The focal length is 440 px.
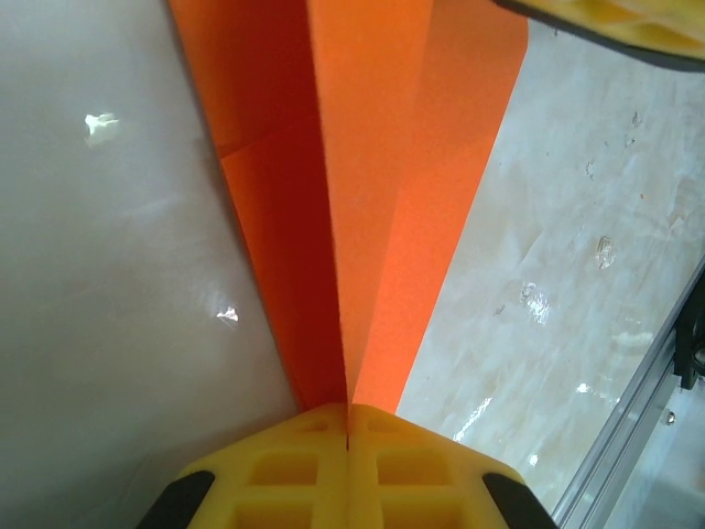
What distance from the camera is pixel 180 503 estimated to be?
5.6 centimetres

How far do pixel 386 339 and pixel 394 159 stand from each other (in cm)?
4.0

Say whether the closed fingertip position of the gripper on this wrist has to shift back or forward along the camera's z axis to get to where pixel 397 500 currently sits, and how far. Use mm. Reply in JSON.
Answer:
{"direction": "back", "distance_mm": 36}

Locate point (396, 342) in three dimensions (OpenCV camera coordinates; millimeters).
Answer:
(12, 17, 101)

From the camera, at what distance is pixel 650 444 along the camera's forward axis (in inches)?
11.69

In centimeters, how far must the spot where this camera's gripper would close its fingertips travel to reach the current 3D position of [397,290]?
3.2

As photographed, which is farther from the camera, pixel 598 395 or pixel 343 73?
pixel 598 395

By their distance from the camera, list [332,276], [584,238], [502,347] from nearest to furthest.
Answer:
[332,276] → [502,347] → [584,238]

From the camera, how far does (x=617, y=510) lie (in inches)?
10.73

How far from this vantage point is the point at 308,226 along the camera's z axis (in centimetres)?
7.7

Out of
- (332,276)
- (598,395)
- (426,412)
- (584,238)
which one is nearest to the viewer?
(332,276)

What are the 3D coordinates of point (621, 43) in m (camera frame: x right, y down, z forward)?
(0.043, -0.035, 0.067)

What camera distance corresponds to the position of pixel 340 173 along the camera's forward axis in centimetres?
7.9

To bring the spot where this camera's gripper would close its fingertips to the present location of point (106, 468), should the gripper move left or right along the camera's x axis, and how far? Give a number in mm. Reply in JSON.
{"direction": "left", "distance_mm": 37}

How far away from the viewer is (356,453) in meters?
0.069

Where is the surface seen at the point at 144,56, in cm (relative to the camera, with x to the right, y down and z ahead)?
(-2.7, -2.9, 5.8)

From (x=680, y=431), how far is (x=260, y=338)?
0.420 meters

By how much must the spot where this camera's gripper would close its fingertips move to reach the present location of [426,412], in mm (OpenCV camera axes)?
(21, 5, 23)

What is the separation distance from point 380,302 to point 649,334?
0.767 ft

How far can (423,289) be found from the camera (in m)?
0.105

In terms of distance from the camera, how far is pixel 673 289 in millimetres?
270

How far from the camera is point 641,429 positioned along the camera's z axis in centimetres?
27.7

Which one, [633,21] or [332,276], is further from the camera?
[332,276]

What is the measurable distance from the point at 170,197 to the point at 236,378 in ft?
0.109

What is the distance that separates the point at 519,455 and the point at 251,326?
0.133m

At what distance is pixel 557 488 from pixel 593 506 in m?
0.067

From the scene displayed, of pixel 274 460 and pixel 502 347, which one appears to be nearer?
pixel 274 460
